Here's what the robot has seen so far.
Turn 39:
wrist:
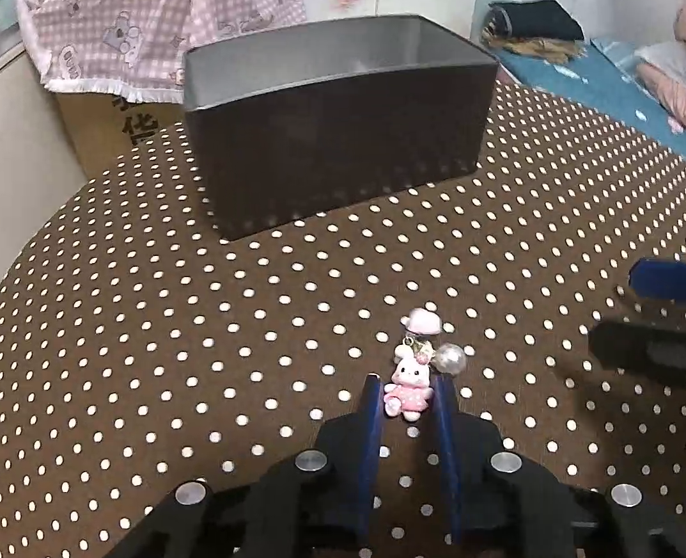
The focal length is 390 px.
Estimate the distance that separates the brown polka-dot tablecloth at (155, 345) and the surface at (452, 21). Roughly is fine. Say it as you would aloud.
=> One thousand five hundred seventy millimetres
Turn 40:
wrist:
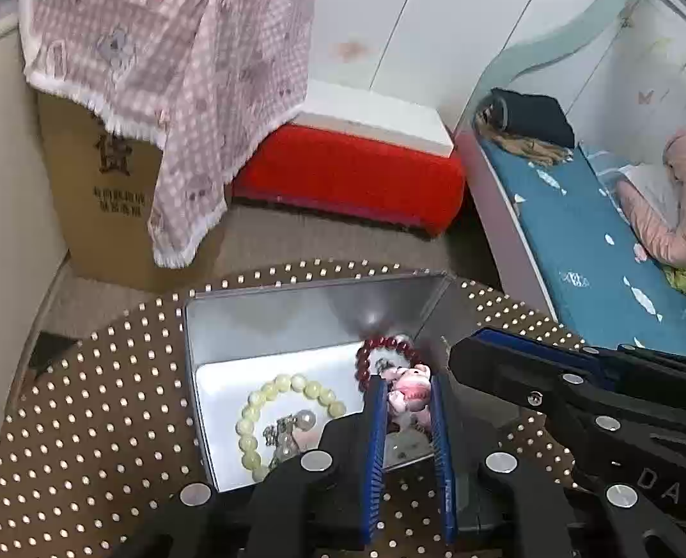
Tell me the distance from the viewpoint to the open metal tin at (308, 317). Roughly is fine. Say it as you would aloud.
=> Two hundred nine millimetres
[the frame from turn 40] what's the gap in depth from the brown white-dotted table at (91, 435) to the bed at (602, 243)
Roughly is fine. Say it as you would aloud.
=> Eight hundred twenty-five millimetres
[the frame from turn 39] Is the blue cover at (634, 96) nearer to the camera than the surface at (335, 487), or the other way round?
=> The surface at (335, 487)
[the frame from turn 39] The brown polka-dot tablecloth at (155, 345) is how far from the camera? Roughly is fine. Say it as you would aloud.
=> One hundred forty-nine millimetres
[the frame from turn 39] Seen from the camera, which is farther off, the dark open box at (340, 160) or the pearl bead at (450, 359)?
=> The dark open box
